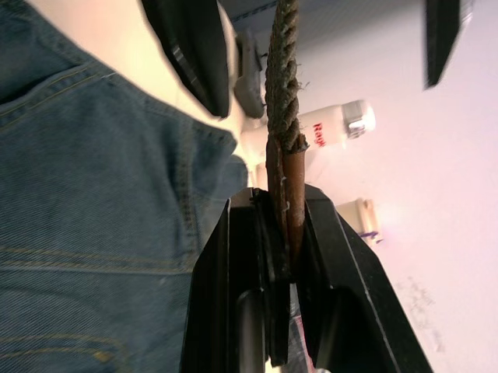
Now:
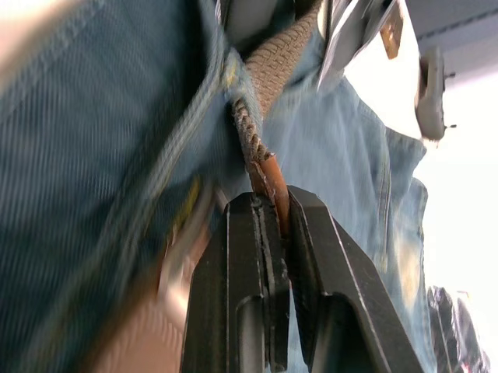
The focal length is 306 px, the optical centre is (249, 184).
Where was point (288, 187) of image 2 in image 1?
moved
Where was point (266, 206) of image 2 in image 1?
on the gripper
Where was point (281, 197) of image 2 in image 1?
moved
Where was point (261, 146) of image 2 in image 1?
moved
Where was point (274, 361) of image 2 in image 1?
on the gripper
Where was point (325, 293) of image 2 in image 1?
on the gripper
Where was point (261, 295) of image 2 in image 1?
on the gripper
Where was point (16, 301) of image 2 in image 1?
out of view
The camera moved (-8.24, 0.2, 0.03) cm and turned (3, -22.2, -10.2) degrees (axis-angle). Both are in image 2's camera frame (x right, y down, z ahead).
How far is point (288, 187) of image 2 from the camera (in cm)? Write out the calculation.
In image 1: it moved, so can't triangulate
Estimated depth ≈ 8.4 cm
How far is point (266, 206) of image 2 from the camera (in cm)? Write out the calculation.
In image 1: it moves with the camera, so can't triangulate
Estimated depth ≈ 7.7 cm
